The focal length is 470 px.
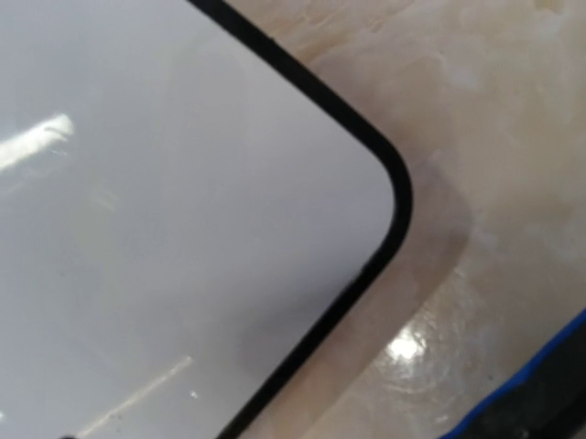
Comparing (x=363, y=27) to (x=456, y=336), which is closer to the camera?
(x=456, y=336)

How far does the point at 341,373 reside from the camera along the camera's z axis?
0.159 metres

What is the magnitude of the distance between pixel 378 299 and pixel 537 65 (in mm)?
107

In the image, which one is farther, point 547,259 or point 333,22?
point 333,22

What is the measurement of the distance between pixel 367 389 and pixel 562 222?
0.085 meters

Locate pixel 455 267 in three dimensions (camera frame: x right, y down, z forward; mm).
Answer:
(56, 16, 151)

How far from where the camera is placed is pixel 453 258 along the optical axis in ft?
0.501

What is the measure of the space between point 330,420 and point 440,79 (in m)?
0.137

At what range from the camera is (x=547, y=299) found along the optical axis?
0.132m

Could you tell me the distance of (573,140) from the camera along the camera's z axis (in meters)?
0.144

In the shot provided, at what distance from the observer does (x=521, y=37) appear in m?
0.166

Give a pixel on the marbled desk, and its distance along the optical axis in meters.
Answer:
(476, 137), 0.163 meters

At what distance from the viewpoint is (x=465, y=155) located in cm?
16.3

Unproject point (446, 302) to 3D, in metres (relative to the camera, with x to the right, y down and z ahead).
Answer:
(0.052, 0.027, 0.149)

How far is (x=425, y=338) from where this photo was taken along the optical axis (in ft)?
0.487

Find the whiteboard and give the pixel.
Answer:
(184, 183)

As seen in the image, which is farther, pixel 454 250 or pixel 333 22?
pixel 333 22

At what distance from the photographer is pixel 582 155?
14.0cm
